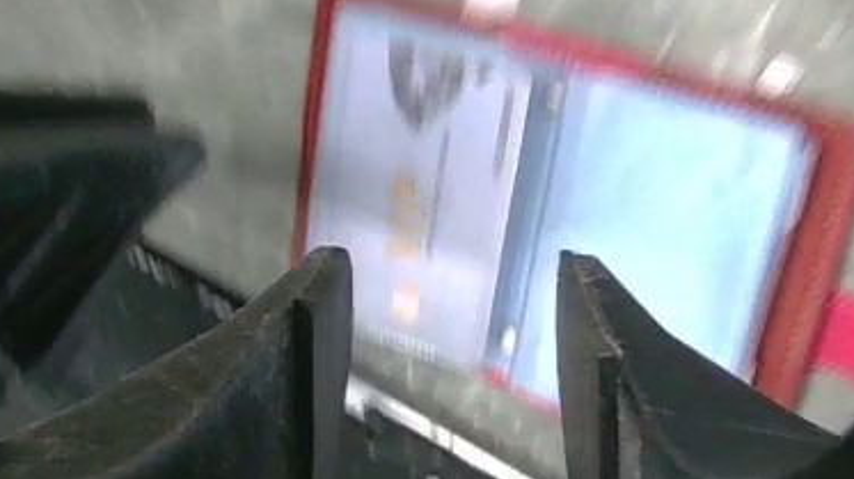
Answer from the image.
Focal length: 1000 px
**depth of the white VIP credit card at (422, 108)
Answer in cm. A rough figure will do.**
about 27 centimetres

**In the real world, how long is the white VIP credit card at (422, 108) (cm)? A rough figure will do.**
about 10 centimetres

